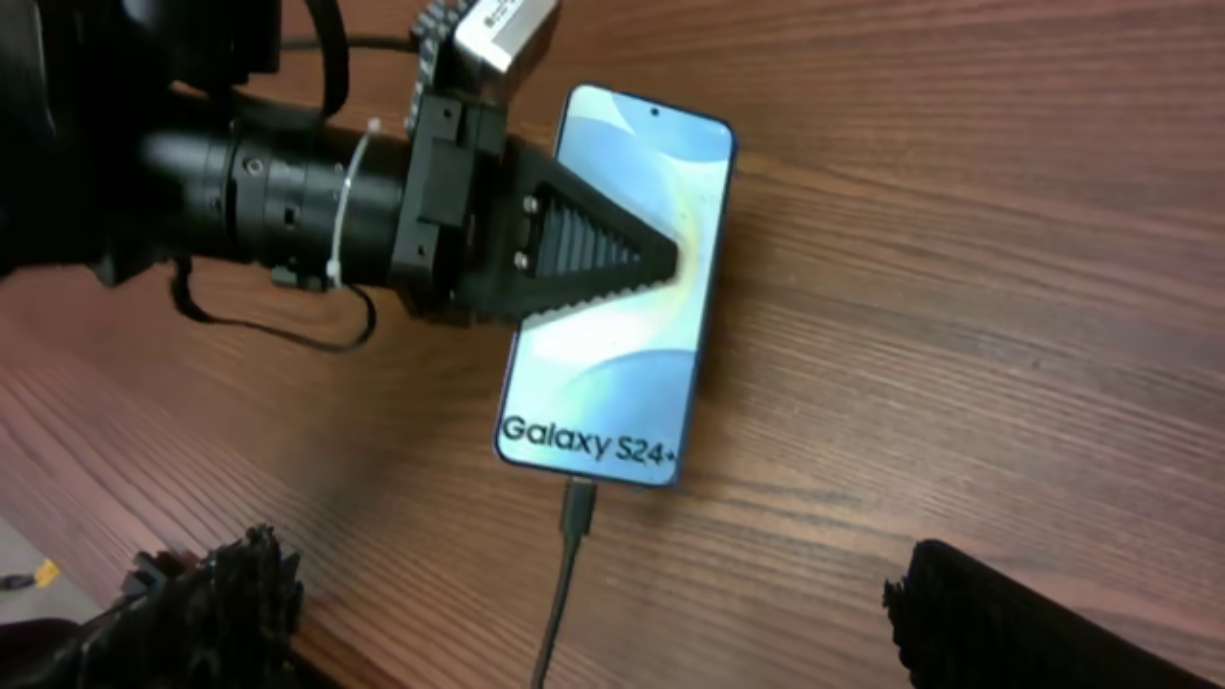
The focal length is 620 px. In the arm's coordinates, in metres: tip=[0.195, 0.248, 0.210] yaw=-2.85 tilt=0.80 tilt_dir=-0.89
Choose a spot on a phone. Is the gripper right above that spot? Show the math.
Phone: at (601, 372)
Spot straight below the gripper: (781, 544)
Gap right in the image ≈ -0.053 m
Gap up in the image ≈ 0.066 m
Image right, in the arm's axes = (cos(yaw), sin(yaw)) = (cos(-2.85), sin(-2.85)) = (-0.958, -0.287)
Image up, in the arm's axes = (-sin(yaw), cos(yaw)) = (0.287, -0.958)
Move = gap right * image right + gap up * image up = -0.053 * (-0.958, -0.287) + 0.066 * (0.287, -0.958) = (0.070, -0.048) m
Target = tip + move = (0.195, 0.248) + (0.070, -0.048) = (0.265, 0.200) m
Distance to move = sqrt(0.070^2 + (-0.048)^2) = 0.085 m
Lined up (within 0.02 m)? 0.085 >= 0.02, so no
